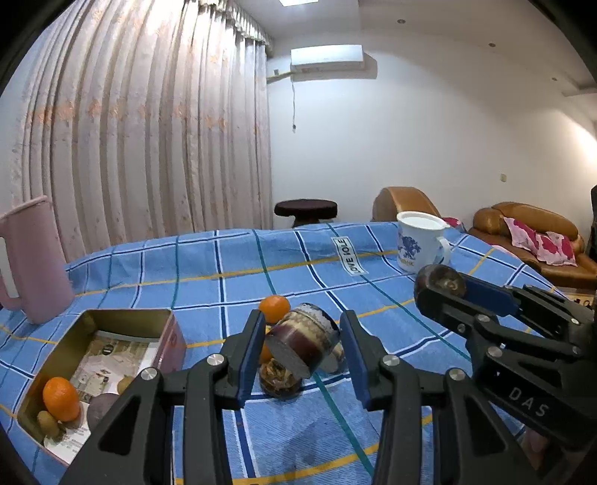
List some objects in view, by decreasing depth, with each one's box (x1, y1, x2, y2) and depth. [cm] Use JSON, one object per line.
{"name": "brown stool", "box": [274, 199, 337, 227], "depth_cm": 208.4}
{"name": "brown leather sofa", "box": [372, 187, 441, 222], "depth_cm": 141.0}
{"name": "white floral mug", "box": [397, 211, 451, 272], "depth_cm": 35.9}
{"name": "orange fruit", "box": [259, 295, 291, 325], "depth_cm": 26.5}
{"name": "orange fruit", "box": [259, 326, 273, 364], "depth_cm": 19.6}
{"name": "brown round object", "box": [259, 359, 302, 400], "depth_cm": 16.9}
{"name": "brown round object", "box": [414, 264, 466, 300], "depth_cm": 13.3}
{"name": "brown round object", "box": [266, 303, 340, 378], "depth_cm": 10.6}

